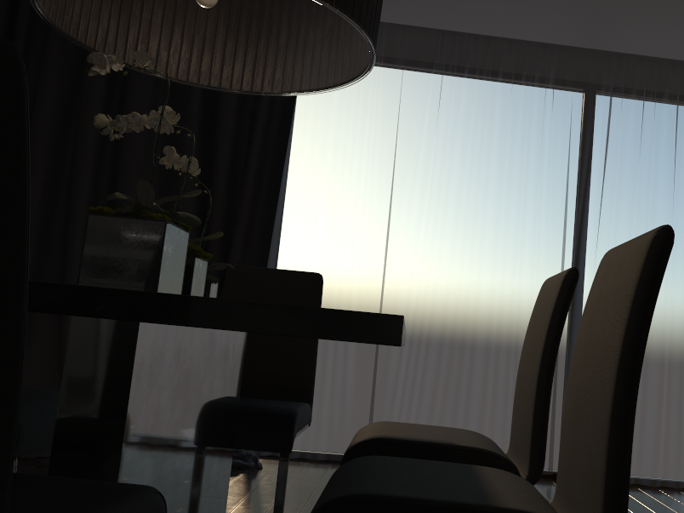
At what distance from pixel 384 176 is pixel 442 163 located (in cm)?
37

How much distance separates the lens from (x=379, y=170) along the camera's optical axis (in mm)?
4589

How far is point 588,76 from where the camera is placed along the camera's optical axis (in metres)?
4.65

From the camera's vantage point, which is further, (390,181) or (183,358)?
(390,181)

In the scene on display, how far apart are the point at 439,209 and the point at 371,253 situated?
497mm

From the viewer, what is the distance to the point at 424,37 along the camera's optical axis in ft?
15.3

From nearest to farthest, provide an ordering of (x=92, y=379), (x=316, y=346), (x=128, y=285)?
(x=92, y=379)
(x=128, y=285)
(x=316, y=346)

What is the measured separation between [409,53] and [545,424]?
3.30 m

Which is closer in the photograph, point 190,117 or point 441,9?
point 441,9

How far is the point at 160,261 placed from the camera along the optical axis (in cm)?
143

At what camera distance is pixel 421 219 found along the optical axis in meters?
4.48

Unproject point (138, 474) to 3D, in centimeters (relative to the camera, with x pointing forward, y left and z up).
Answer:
(142, 37, -40)

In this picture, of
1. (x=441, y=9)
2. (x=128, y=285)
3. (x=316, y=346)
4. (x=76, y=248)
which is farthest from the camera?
(x=76, y=248)

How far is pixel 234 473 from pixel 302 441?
2.12 feet

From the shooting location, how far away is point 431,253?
14.8ft

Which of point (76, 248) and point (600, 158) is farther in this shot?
point (600, 158)

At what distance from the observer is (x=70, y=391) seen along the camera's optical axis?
4.40 ft

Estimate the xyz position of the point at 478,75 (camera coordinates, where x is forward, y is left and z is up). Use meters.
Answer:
(4.67, -0.87, 1.15)

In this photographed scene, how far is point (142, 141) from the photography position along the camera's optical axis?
437cm

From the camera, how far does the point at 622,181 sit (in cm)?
461

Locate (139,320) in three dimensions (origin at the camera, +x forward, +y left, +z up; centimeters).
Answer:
(98, 26, -8)

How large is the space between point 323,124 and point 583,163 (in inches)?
64.5

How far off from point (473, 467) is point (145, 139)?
3.38m
